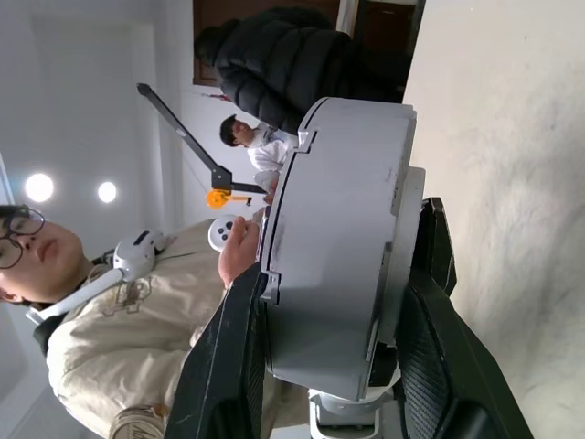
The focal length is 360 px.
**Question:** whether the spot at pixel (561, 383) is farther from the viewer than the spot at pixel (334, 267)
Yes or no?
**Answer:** yes

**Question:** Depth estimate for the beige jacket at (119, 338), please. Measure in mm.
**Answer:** 686 millimetres

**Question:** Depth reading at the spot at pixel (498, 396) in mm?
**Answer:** 61 millimetres

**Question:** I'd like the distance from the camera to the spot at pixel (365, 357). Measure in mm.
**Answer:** 78 millimetres

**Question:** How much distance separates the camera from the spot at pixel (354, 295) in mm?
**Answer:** 75 millimetres

